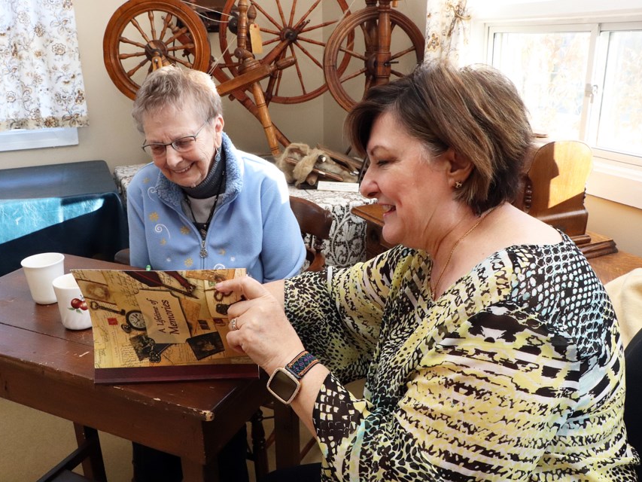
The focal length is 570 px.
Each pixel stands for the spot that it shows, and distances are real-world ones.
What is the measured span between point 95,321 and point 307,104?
3.01m

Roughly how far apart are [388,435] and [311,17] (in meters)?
3.37

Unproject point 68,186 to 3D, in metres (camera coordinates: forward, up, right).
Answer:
(2.70, 0.26, -1.20)

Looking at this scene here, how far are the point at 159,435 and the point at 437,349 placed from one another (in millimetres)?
556

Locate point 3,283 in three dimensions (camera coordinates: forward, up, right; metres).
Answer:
(1.46, -0.11, -0.82)

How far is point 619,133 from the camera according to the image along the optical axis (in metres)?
2.10

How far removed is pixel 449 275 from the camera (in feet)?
3.04

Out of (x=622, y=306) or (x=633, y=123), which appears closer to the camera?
(x=622, y=306)

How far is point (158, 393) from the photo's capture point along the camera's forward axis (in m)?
1.00

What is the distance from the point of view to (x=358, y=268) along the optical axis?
1.21 m

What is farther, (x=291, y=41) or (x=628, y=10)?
(x=291, y=41)

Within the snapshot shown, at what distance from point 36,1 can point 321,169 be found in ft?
5.74

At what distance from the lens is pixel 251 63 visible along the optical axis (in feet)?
9.15

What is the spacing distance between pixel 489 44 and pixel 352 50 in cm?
89

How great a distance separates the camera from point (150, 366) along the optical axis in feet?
3.41

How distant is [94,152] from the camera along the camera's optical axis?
11.2 ft

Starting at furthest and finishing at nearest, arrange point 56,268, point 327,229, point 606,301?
point 327,229, point 56,268, point 606,301

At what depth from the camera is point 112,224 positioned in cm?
263

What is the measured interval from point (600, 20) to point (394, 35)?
1137 mm

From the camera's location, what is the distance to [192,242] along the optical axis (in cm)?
158

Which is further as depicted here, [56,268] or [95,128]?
[95,128]

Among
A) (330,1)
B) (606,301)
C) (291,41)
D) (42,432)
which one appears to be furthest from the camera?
(330,1)

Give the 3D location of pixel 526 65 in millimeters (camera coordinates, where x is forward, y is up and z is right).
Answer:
(2495, 766, 900)
